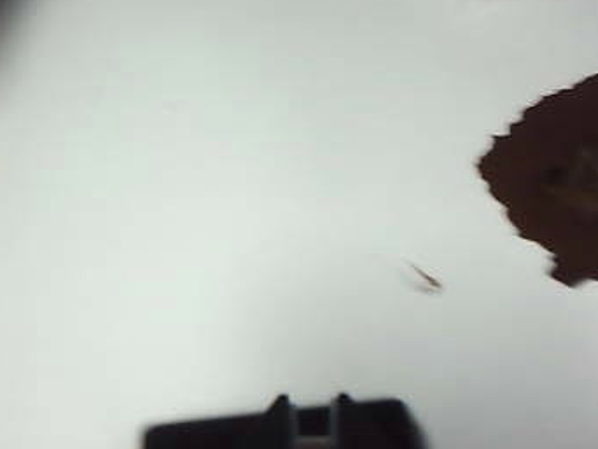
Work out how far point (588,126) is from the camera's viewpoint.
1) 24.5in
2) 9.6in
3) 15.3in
2)
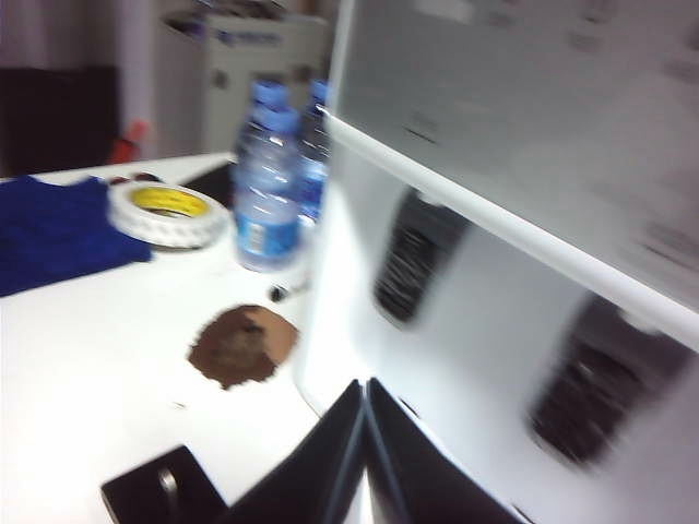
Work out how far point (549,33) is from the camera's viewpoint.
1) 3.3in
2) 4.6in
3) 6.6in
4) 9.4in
3)
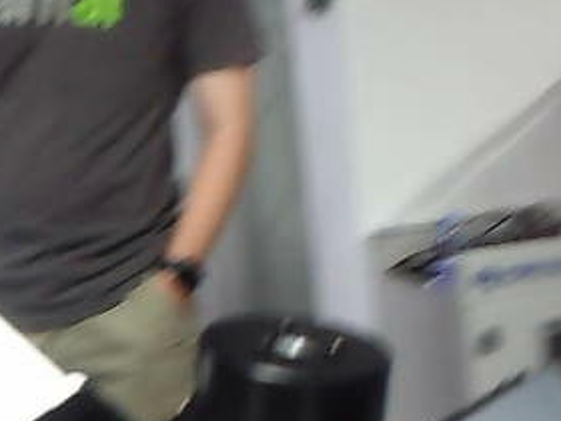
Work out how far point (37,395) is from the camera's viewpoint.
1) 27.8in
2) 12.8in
2)
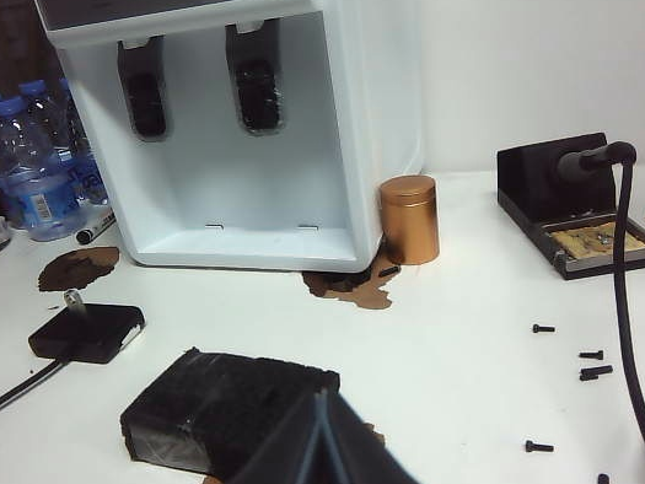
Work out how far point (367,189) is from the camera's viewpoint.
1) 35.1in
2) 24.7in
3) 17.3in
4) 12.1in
3)
